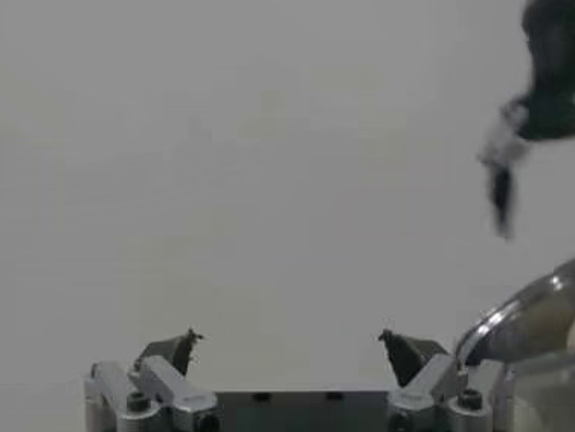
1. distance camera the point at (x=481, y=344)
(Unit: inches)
17.1 in
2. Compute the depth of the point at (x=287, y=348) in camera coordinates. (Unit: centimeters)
64.2 cm
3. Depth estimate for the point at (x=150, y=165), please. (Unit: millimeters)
656 mm
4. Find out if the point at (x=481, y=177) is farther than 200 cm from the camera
no
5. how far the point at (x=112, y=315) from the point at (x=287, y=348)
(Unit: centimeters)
22.8 cm
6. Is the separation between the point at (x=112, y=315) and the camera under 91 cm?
yes
